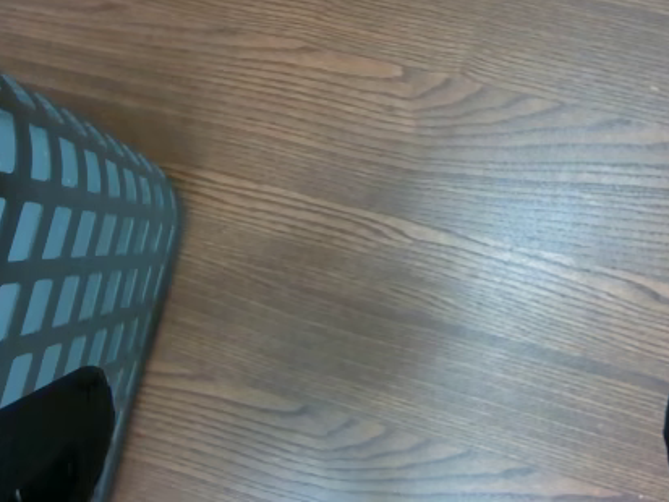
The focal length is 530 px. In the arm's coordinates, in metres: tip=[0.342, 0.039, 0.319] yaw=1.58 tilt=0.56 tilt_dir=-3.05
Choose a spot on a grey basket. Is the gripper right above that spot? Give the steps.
Grey basket: at (20, 232)
Going straight down, the gripper lands at: (401, 294)
Error right in the picture ~ -0.158 m
Error up in the picture ~ 0.035 m
Picture right, in the arm's axes = (cos(yaw), sin(yaw)) = (cos(1.58), sin(1.58)) = (-0.009, 1.000)
Picture up, in the arm's axes = (-sin(yaw), cos(yaw)) = (-1.000, -0.009)
Move = error right * picture right + error up * picture up = -0.158 * (-0.009, 1.000) + 0.035 * (-1.000, -0.009) = (-0.034, -0.158) m
New position = tip + move = (0.342, 0.039) + (-0.034, -0.158) = (0.308, -0.119) m
Length of the move = sqrt((-0.034)**2 + (-0.158)**2) = 0.162 m
Lined up (within 0.02 m)? 0.162 >= 0.02, so no
